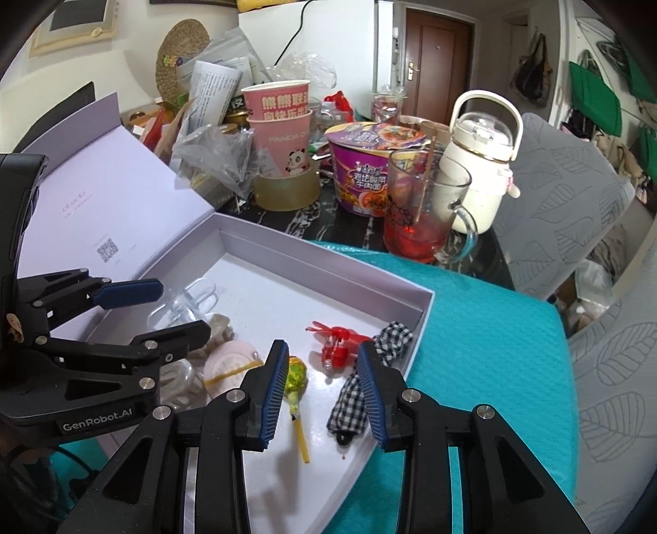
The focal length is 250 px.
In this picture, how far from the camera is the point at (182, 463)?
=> 53 mm
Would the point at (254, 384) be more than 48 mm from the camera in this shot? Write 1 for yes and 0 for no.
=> 1
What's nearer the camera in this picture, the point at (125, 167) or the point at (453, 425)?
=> The point at (453, 425)
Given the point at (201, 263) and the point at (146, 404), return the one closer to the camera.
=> The point at (146, 404)
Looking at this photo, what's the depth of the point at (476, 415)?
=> 62 mm
